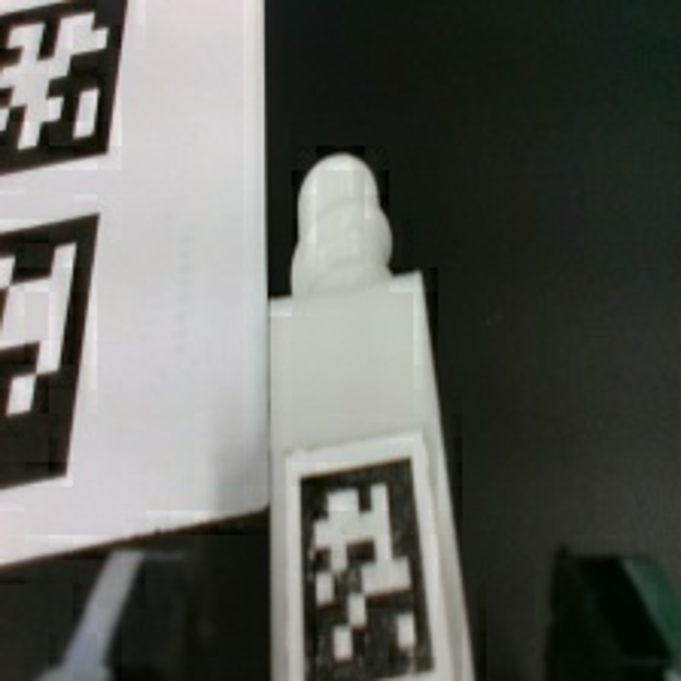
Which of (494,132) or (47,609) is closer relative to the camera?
(47,609)

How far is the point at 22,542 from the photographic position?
0.371 feet

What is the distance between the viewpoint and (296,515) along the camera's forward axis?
8.1 cm

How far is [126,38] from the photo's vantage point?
0.557 ft

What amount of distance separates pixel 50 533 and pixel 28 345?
34 mm

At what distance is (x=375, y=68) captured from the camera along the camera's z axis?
0.524 ft

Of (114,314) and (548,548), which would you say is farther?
(114,314)

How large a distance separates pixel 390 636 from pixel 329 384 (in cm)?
2.7

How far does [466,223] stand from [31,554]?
0.394 ft

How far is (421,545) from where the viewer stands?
0.079 m

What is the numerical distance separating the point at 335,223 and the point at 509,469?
5.2 centimetres

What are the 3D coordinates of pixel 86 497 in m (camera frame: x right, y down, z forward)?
(-0.062, 0.022, 0.116)

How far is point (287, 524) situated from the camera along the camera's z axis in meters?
0.081

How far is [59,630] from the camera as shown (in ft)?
0.349

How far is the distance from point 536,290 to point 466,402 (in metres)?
0.028

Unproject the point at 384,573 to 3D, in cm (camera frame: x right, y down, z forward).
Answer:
(0.6, 2.2, 7.7)

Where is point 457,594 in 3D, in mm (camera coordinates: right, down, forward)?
(18, 23, 77)

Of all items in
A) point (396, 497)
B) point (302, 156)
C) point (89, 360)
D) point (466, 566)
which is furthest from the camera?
point (302, 156)

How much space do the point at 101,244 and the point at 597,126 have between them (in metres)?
0.149

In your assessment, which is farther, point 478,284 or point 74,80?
point 74,80

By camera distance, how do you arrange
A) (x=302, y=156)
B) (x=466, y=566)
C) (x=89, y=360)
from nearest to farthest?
(x=466, y=566), (x=89, y=360), (x=302, y=156)

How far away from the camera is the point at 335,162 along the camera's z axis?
0.380 ft

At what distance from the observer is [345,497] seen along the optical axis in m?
0.082
